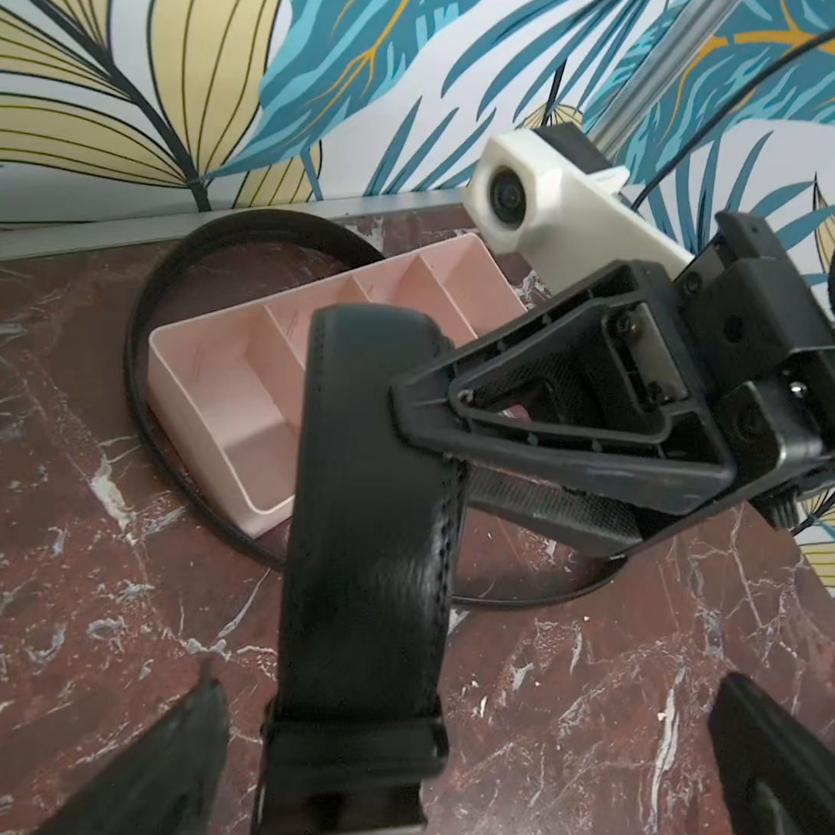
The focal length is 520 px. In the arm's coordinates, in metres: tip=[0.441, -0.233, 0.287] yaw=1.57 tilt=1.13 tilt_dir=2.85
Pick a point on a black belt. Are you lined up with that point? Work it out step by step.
Black belt: at (352, 726)
Going straight down, the gripper lands at: (415, 705)
Gap right in the image ~ -0.011 m
Gap up in the image ~ -0.004 m
Image right, in the arm's axes = (cos(yaw), sin(yaw)) = (cos(1.57), sin(1.57)) = (0.001, 1.000)
Image up, in the arm's axes = (-sin(yaw), cos(yaw)) = (-1.000, 0.001)
Move = gap right * image right + gap up * image up = -0.011 * (0.001, 1.000) + (-0.004) * (-1.000, 0.001) = (0.004, -0.011) m
Target = tip + move = (0.441, -0.233) + (0.004, -0.011) = (0.445, -0.244) m
Distance to move = sqrt(0.004**2 + (-0.011)**2) = 0.012 m
Lined up (within 0.02 m)? 0.012 < 0.02, so yes
